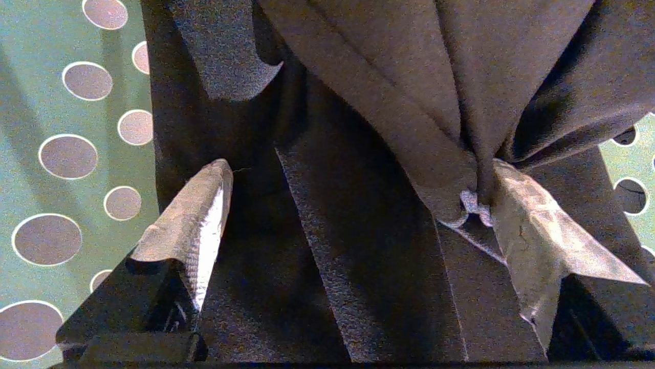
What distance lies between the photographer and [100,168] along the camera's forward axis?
144 mm
